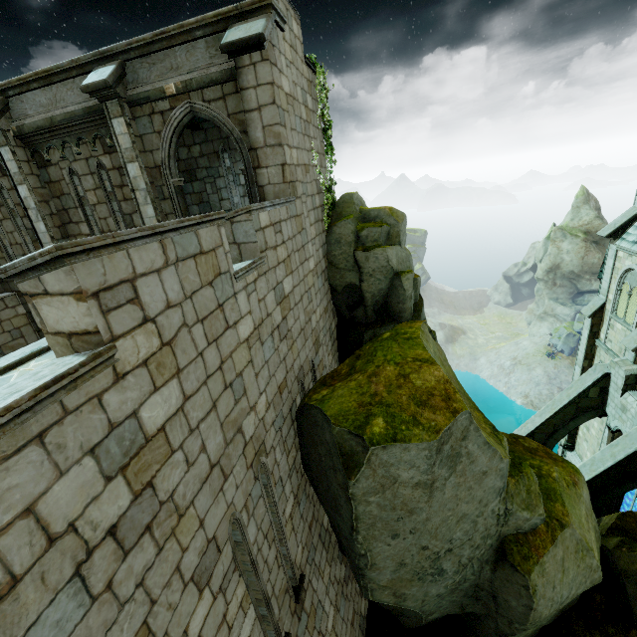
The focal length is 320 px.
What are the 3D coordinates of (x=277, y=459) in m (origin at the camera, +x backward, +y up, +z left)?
(-5.81, -2.57, 0.75)

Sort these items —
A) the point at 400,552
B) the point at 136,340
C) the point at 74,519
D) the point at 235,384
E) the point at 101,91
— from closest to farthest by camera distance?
the point at 74,519
the point at 136,340
the point at 235,384
the point at 400,552
the point at 101,91

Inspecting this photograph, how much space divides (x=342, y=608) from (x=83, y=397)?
9.61m

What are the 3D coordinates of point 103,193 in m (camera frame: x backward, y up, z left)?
(-8.59, 3.37, 5.81)

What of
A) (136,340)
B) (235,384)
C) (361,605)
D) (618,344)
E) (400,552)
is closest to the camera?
(136,340)

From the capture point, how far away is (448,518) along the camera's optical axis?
5.51 meters

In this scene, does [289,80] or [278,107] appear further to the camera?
[289,80]

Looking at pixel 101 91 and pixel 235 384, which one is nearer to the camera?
pixel 235 384

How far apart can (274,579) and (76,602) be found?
4173mm

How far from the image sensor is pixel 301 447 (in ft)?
22.4

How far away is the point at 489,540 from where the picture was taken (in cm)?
620

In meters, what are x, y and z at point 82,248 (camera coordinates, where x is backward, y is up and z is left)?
(-2.39, 0.53, 1.77)

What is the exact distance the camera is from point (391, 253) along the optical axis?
30.2 feet

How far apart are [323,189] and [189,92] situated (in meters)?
3.99

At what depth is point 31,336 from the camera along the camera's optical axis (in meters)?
11.2

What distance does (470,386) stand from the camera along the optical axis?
6650 centimetres

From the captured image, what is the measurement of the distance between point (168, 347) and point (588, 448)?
27688 millimetres

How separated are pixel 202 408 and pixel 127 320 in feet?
4.77

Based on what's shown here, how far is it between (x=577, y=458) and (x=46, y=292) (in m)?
30.1

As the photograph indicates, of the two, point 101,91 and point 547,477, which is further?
point 547,477

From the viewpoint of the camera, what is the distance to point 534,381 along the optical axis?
191 ft

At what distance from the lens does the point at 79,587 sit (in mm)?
2326

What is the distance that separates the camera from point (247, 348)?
16.0 ft
